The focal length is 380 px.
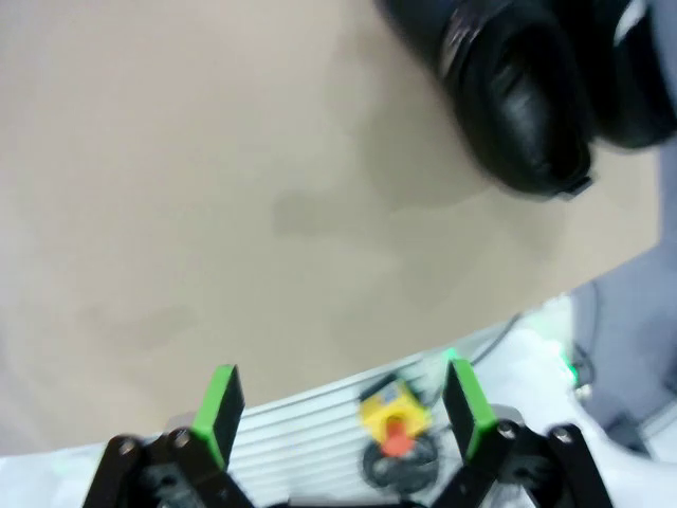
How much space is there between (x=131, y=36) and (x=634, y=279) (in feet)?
6.123

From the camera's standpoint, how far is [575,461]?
0.072 m

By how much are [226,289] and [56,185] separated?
187 mm

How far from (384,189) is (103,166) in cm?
23.5

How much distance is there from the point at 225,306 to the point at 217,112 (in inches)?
6.47

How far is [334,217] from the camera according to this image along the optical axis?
30.2 centimetres

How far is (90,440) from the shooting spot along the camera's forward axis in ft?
1.291

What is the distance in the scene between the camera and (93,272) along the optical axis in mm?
307

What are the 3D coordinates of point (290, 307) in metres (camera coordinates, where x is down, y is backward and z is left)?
(0.040, -0.332, 0.042)

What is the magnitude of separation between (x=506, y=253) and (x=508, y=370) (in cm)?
22.1

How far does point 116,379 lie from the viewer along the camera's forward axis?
1.164 feet

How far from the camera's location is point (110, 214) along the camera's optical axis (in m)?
0.288

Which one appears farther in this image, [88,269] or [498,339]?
[498,339]

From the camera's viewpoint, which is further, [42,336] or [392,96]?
[42,336]

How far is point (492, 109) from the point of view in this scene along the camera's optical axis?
19.9 cm

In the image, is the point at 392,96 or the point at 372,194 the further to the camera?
the point at 372,194

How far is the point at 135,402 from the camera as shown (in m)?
0.368

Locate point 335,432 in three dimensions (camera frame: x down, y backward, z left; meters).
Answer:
(0.275, -0.579, 0.004)

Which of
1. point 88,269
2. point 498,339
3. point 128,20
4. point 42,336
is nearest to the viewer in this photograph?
point 128,20

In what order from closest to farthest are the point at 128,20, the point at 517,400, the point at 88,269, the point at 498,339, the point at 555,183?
1. the point at 555,183
2. the point at 128,20
3. the point at 88,269
4. the point at 517,400
5. the point at 498,339

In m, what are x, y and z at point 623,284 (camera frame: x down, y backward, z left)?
(0.097, -1.346, -1.244)

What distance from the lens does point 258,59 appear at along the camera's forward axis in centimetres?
25.2

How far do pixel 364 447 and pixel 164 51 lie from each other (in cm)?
61.9
